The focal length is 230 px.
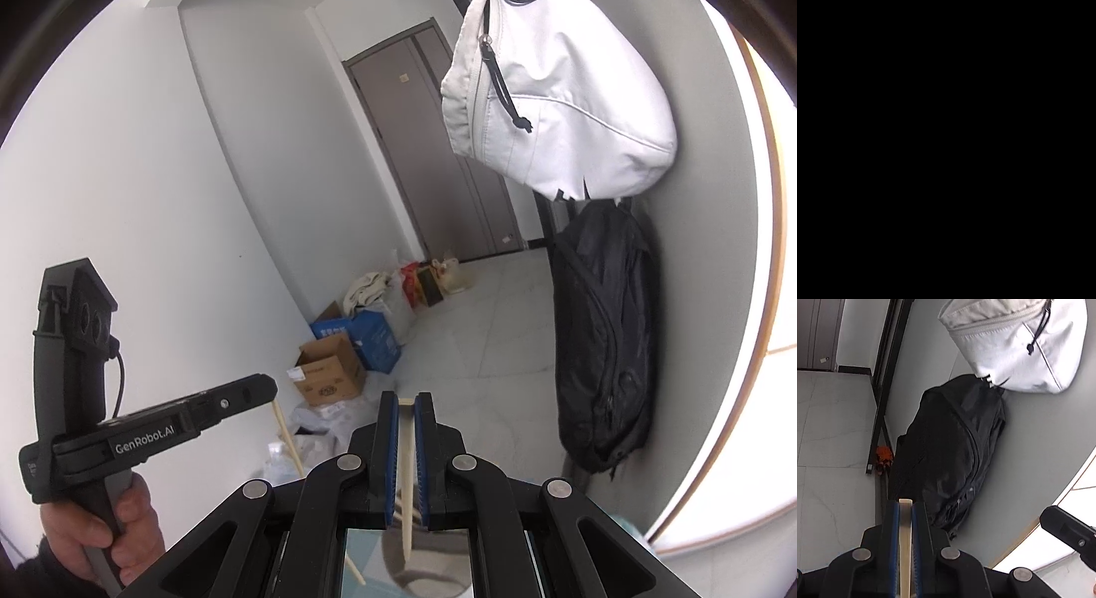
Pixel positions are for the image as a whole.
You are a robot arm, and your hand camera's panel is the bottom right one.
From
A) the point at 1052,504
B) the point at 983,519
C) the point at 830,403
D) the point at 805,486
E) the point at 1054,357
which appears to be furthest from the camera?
the point at 830,403

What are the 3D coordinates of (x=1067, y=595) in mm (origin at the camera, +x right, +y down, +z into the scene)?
(720, 789, 982)

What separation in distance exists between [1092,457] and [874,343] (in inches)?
88.94

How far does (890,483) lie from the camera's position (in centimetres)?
71.4

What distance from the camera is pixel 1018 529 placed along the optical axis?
0.454 metres

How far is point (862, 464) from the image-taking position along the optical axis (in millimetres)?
1220

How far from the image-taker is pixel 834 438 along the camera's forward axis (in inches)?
51.30

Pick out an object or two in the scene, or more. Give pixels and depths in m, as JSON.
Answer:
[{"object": "black backpack", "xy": [950, 443], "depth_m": 0.460}, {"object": "white bag", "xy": [1017, 322], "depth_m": 0.253}]

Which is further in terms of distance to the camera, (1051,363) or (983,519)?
(983,519)

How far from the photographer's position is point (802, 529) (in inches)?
31.02

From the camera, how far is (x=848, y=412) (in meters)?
1.578

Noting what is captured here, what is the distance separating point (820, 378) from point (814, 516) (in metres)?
1.543

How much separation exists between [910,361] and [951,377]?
47.7 centimetres

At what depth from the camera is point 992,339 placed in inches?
11.53

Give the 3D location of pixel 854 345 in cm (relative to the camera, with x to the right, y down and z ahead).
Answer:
(-88.7, -103.8, 203.7)

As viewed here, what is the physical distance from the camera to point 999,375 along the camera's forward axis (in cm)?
37.3

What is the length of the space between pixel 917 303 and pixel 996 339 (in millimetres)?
1018

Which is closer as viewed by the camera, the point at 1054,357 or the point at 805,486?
the point at 1054,357
